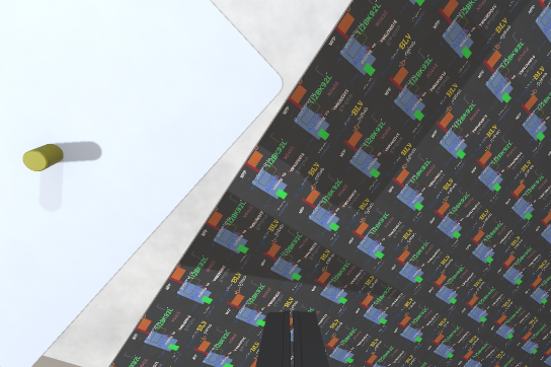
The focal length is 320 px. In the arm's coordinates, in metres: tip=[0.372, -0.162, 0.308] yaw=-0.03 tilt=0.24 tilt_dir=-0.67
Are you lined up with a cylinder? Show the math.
Cylinder: pixel (43, 157)
Where the gripper would land: (239, 151)
Gap right in the picture ≈ -0.186 m
Gap up in the picture ≈ 0.011 m
Picture right, in the arm's axes = (cos(yaw), sin(yaw)) = (cos(-0.03), sin(-0.03)) = (1.000, -0.030)
Picture up, in the arm's axes = (-sin(yaw), cos(yaw)) = (0.030, 1.000)
Move = gap right * picture right + gap up * picture up = -0.186 * (1.000, -0.030) + 0.011 * (0.030, 1.000) = (-0.186, 0.017) m
New position = tip + move = (0.372, -0.162) + (-0.186, 0.017) = (0.186, -0.145) m
Length of the move = sqrt((-0.186)^2 + 0.017^2) = 0.187 m
Lined up (within 0.02 m)? 0.187 >= 0.02, so no
